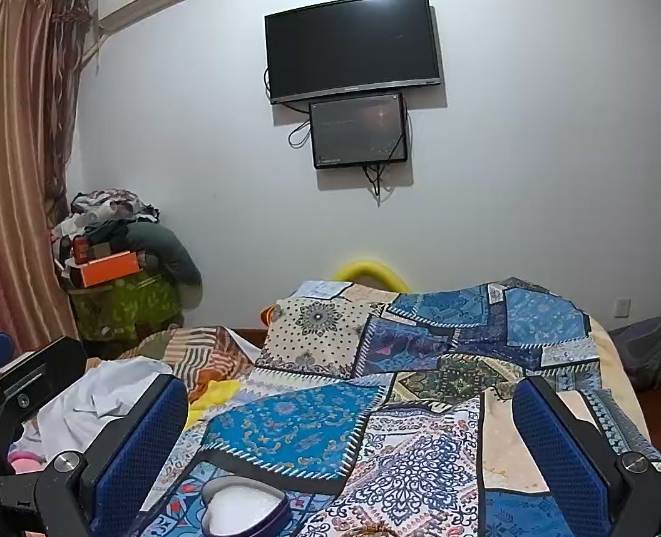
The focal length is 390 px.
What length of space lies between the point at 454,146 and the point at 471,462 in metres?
1.386

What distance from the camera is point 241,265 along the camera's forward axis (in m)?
1.889

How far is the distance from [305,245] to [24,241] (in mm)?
1452

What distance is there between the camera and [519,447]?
0.391 meters

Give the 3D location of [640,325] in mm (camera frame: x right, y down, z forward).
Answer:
(1368, 249, 1298)

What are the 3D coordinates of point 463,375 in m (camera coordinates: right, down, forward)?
(0.232, 0.187, 0.633)

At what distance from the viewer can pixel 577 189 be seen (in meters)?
1.394

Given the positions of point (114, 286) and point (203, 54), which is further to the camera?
point (203, 54)

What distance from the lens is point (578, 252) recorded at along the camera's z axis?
1460 millimetres

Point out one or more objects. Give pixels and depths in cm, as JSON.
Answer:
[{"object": "tin", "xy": [241, 516], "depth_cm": 33.3}]

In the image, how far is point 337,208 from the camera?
169.8cm

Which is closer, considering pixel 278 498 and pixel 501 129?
pixel 278 498

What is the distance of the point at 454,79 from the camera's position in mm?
1424

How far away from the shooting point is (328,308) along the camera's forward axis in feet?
2.949

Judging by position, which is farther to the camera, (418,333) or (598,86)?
(598,86)

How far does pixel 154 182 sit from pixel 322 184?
0.950m

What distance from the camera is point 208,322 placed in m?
2.032

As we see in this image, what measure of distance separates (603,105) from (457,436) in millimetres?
1619
